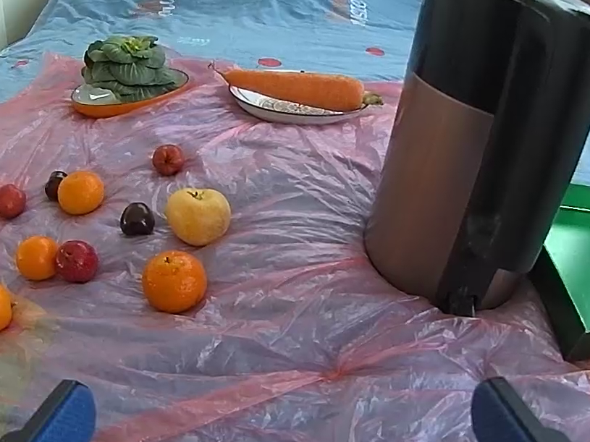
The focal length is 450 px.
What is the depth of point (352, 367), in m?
0.269
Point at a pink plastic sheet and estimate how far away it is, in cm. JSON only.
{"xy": [310, 369], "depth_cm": 26.9}
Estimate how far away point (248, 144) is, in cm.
47.1
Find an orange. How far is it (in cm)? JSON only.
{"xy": [174, 281], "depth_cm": 29.8}
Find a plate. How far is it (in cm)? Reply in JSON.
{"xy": [266, 108], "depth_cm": 54.0}
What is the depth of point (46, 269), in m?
0.317
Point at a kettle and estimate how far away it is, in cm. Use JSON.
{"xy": [512, 62], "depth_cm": 20.5}
